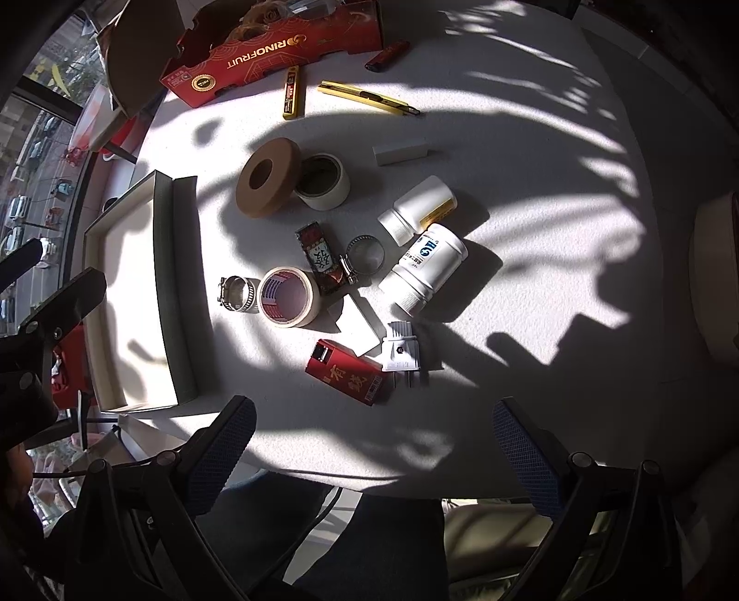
Q: Under 40 cm from the camera, pixel (290, 168)?
A: Yes.
Q: Pixel (528, 310) is how far from the camera? Round it.
A: About 23 cm.
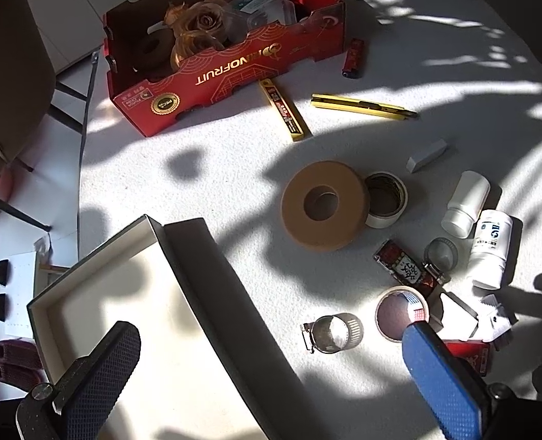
Q: Under 54 cm from the camera, pixel (53, 194)?
A: No.
Q: Pixel (352, 258) is how far from the camera? Round it.
A: About 30 cm.
